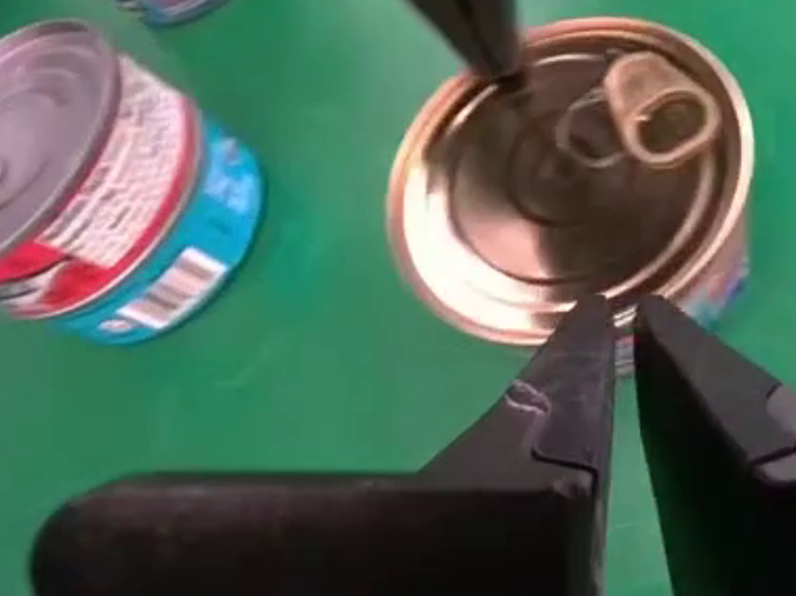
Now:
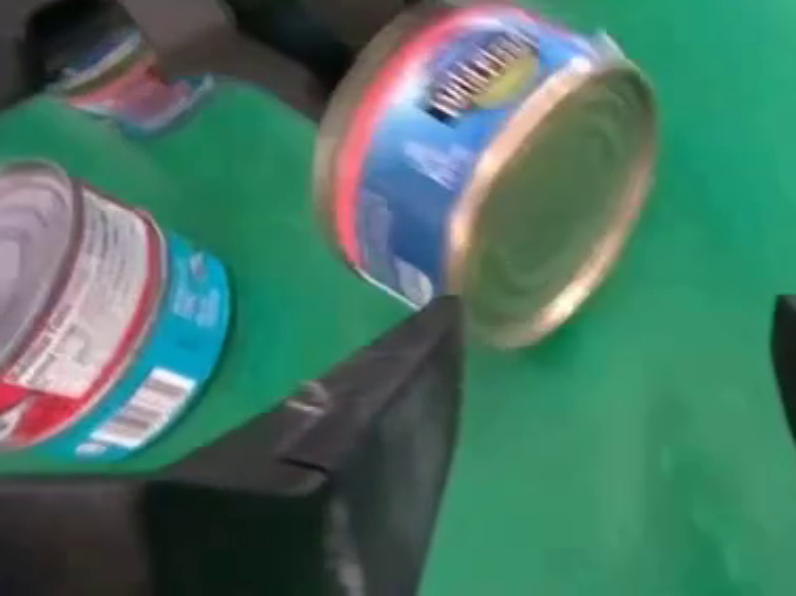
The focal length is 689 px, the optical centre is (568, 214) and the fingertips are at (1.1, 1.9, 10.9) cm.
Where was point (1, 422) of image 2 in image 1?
[30, 285]
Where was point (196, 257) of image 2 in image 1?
[228, 142]
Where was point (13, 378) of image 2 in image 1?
[47, 239]
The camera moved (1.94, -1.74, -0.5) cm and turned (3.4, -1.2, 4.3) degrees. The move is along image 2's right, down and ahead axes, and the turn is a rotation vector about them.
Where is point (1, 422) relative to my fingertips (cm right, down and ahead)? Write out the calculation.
Match in image 1: (30, 285)
Lens distortion: small
Without the rotation = (30, 285) rotated by (-3.4, 1.2, -4.3) degrees = (56, 365)
Parallax in y = 365 - 422 = -57 px
Pixels from centre = 365 - 214 = 151 px
Depth = (focal length * move down - pixels from centre * move ahead) / parallax = (689 * (-1.74) - 151 * (-0.5)) / (-57) = (-1198.86 - (-75.5)) / (-57) = -1123.36 / (-57) = 19.7 cm
Right of the camera: about -16.5 cm
Down from the camera: about 6.0 cm
From the fingertips = (right, down, depth) - fingertips = (-16.5, 6.0, 19.7) - (1.1, 1.9, 10.9) = (-17.6, 4.1, 8.8) cm
If I closed now, would that point be between the fingertips? no
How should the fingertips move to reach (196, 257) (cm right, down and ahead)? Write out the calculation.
Match in image 1: (228, 142)
Lens distortion: small
Without the rotation = (228, 142) rotated by (-3.4, 1.2, -4.3) degrees = (244, 208)
Parallax in y = 208 - 257 = -49 px
Pixels from centre = 208 - 214 = -6 px
Depth = (focal length * move down - pixels from centre * move ahead) / parallax = (689 * (-1.74) - (-6) * (-0.5)) / (-49) = (-1198.86 - 3) / (-49) = -1201.86 / (-49) = 24.5 cm
Right of the camera = (x - centre x) * depth / focal length = (196 - 568) * 24.5 / 689 = -13.2 cm
Down from the camera = (y - centre y) * depth / focal length = (257 - 214) * 24.5 / 689 = 1.5 cm
From the fingertips = (right, down, depth) - fingertips = (-13.2, 1.5, 24.5) - (1.1, 1.9, 10.9) = (-14.3, -0.4, 13.6) cm
If I closed now, would that point be between the fingertips? no
